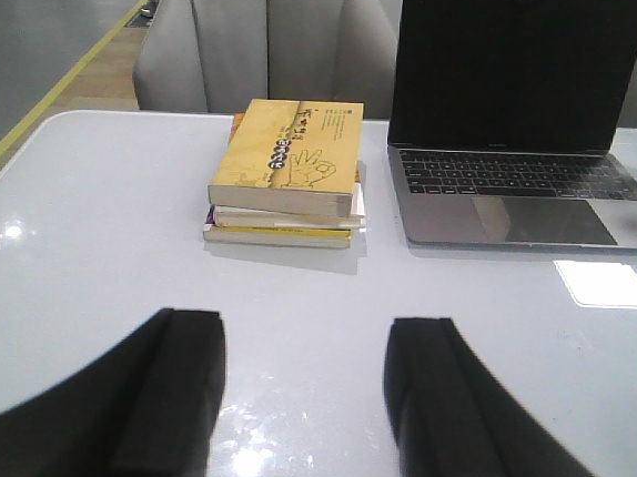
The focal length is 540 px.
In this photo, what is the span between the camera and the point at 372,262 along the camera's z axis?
0.553 m

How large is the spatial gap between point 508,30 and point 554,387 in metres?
0.434

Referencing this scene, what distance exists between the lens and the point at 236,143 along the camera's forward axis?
1.984 ft

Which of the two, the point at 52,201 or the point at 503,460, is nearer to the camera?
the point at 503,460

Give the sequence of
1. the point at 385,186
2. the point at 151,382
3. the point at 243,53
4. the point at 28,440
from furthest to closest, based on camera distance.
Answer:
the point at 243,53, the point at 385,186, the point at 151,382, the point at 28,440

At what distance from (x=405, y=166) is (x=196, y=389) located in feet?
2.042

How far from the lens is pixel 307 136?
61.6 centimetres

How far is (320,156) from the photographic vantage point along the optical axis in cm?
58.2

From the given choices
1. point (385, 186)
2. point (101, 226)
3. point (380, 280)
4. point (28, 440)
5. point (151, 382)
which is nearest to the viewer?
point (28, 440)

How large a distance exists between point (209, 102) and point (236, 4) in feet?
0.595

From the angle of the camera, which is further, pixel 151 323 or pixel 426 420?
pixel 151 323

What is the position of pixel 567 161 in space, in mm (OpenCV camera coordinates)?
(325, -101, 717)

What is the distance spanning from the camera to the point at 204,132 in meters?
0.751

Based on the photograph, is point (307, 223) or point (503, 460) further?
point (307, 223)

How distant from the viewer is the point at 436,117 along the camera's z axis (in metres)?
0.713

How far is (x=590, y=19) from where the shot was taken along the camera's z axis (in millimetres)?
660

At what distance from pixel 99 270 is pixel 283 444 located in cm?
25.6

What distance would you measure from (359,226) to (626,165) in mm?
415

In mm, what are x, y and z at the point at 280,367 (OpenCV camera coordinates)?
(-31, 105, 444)

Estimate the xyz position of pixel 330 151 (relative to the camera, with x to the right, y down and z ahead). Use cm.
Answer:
(1.3, -9.5, 59.1)

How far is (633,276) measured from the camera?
554mm

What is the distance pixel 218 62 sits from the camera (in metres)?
1.001

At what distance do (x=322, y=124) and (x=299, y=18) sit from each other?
447 mm
